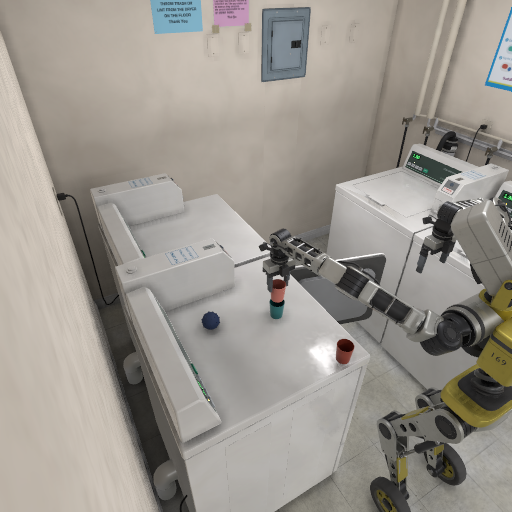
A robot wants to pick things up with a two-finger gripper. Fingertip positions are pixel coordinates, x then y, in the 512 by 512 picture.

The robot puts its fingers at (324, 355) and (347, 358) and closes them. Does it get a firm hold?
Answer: No

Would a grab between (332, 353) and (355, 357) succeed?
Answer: Yes

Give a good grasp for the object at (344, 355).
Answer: [[330, 355], [357, 358]]

